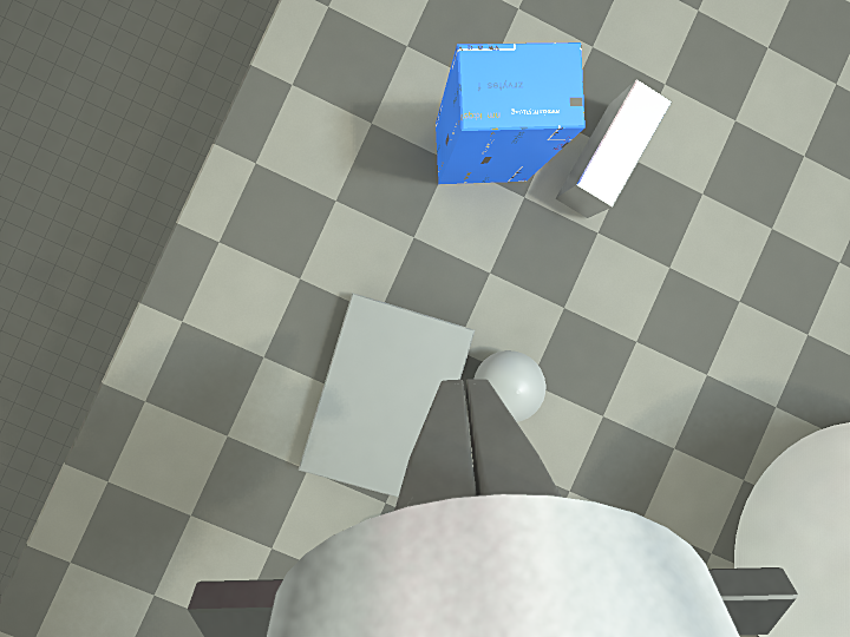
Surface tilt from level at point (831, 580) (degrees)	82 deg
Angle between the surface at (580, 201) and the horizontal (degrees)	90 deg
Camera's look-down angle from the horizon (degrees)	85 deg
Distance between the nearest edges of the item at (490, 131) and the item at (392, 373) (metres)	0.08 metres
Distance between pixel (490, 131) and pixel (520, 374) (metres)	0.12 metres
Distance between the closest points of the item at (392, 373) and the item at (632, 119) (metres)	0.09 metres
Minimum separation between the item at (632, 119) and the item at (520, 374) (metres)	0.09 metres
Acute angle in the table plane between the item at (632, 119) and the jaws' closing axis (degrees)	58 deg
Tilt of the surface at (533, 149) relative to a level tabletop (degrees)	90 deg
